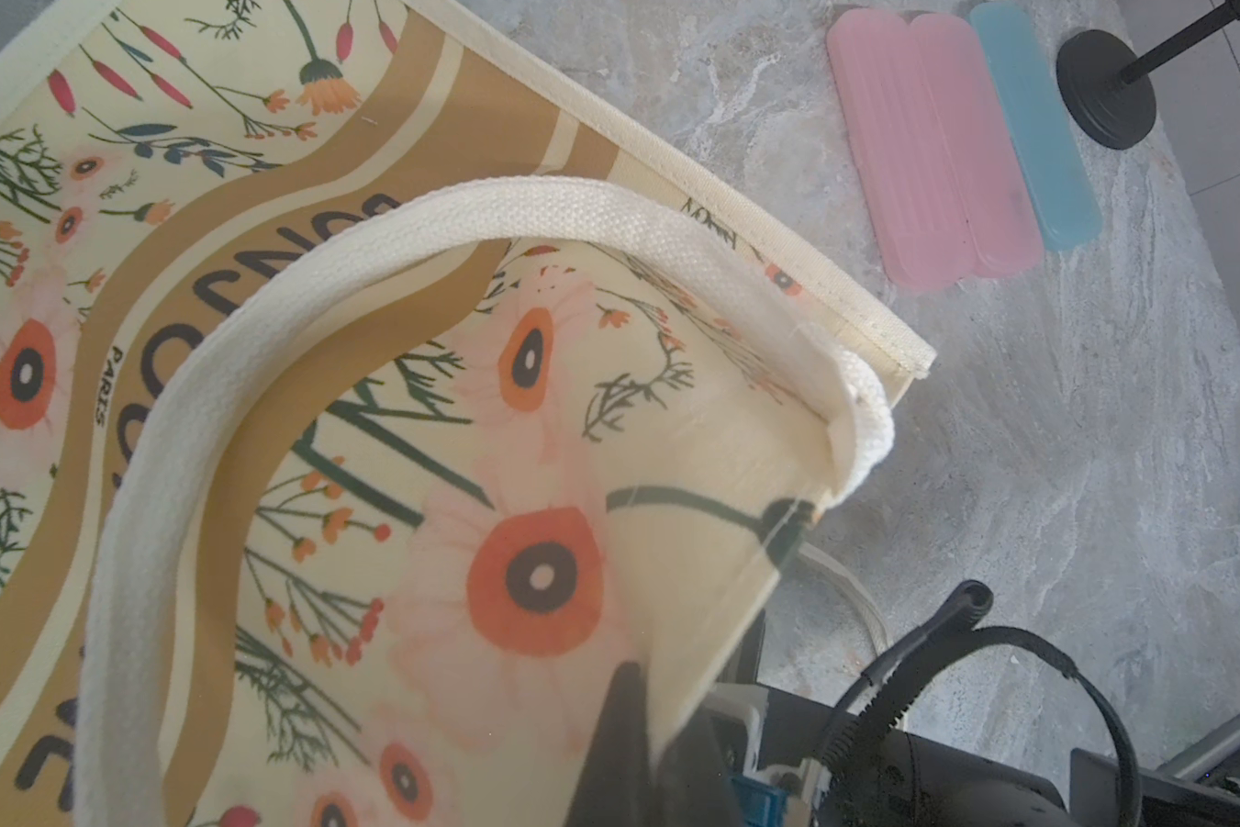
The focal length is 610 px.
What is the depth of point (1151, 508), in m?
0.503
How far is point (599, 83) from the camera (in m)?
0.412
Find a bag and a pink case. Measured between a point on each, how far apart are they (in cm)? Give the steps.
Bag: pixel (357, 530), depth: about 14.8 cm
Pink case: pixel (938, 168), depth: about 48.8 cm
Gap in the image plane: about 34.0 cm
Depth gap = 48.8 - 14.8 = 34.0 cm
Distance = sqrt(gap in the image plane^2 + depth gap^2) = sqrt(34.0^2 + 34.0^2) = 48.1 cm
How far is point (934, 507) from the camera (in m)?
0.432
